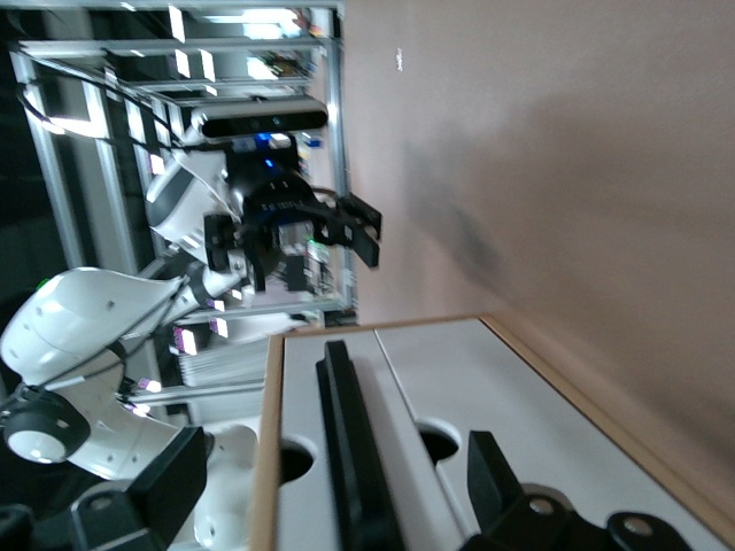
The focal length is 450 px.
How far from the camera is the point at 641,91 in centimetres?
21.4

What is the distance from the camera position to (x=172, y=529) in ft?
0.409

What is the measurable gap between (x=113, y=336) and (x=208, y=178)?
10.72 inches

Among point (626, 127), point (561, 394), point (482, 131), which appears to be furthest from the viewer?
point (482, 131)

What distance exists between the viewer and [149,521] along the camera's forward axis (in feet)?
0.368

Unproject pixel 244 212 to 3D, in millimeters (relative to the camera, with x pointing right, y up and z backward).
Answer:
(-109, 56, -383)

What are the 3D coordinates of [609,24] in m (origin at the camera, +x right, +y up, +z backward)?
(0.126, 0.133, -0.232)

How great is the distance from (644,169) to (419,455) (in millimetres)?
183

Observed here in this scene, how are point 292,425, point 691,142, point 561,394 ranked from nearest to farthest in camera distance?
point 691,142 < point 292,425 < point 561,394

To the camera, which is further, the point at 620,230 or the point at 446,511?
the point at 620,230

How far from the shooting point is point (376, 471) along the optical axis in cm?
20.7

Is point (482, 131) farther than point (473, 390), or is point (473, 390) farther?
point (482, 131)

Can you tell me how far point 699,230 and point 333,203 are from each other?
0.275m

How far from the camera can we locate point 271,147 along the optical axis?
39.2cm

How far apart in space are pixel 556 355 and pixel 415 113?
0.408 meters

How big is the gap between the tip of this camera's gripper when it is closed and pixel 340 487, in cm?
5.9

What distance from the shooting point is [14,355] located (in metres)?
0.528

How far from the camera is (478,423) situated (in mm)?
257

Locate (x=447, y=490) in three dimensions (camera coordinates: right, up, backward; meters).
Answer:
(0.036, -0.101, -0.208)

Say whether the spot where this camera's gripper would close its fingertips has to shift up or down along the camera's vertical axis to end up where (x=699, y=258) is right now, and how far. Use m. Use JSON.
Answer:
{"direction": "up", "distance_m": 0.068}

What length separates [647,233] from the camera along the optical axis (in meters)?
0.219

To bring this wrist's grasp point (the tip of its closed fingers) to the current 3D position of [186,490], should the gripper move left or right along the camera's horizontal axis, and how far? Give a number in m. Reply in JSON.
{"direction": "left", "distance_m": 0.045}

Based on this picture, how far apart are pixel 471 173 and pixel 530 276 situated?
140mm

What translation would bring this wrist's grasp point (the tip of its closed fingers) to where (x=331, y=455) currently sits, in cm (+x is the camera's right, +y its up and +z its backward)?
(-0.9, -3.3, -6.6)

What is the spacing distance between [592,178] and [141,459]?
0.670 meters

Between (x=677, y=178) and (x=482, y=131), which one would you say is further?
(x=482, y=131)

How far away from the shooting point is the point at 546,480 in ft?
0.693
